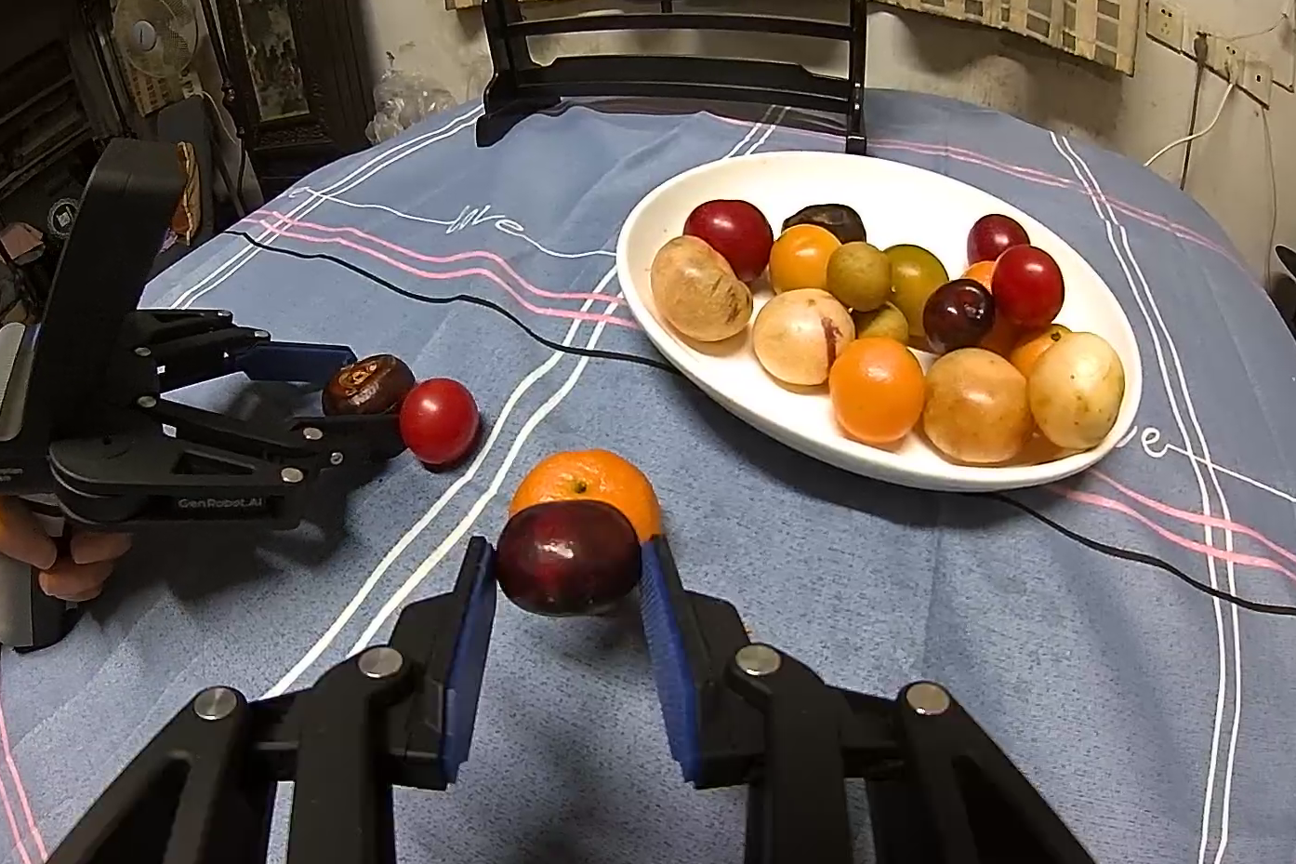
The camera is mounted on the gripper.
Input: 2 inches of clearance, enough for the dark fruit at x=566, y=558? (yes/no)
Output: yes
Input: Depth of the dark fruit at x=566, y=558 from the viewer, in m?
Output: 0.110 metres
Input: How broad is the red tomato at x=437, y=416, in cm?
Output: 3.0 centimetres
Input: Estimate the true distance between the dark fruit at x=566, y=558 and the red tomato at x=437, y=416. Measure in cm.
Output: 11.0 centimetres
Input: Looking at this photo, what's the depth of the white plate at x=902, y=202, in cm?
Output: 28.8 centimetres
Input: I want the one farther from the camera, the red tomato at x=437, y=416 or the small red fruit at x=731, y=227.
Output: the small red fruit
